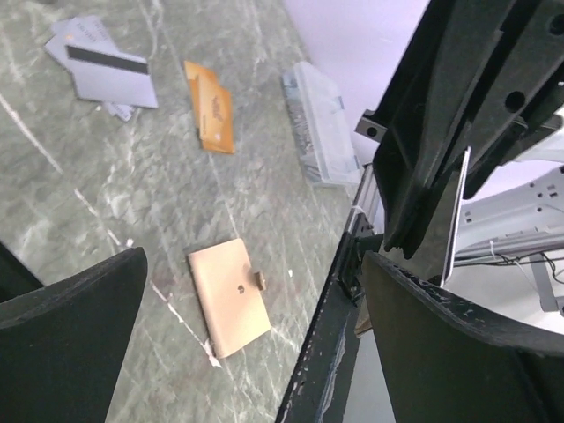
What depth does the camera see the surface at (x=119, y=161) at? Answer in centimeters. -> 33.3
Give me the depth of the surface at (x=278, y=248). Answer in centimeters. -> 50.3
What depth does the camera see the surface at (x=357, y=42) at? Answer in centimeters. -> 76.0
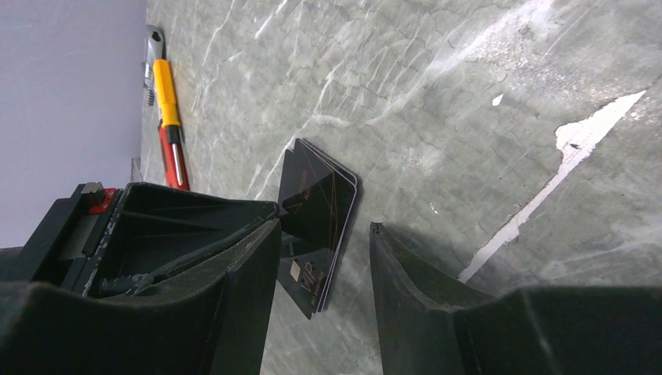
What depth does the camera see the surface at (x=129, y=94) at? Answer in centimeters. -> 53.6
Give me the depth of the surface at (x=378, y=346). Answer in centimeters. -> 16.1
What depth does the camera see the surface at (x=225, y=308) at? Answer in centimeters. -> 7.6
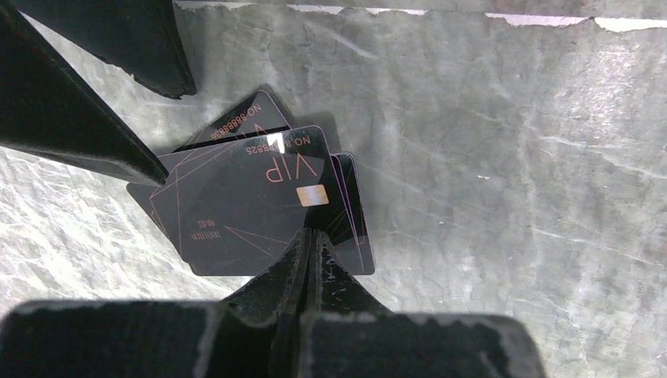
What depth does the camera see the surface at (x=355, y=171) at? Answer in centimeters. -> 13.8
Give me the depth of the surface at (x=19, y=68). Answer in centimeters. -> 6.4
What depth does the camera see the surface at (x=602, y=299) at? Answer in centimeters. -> 13.7
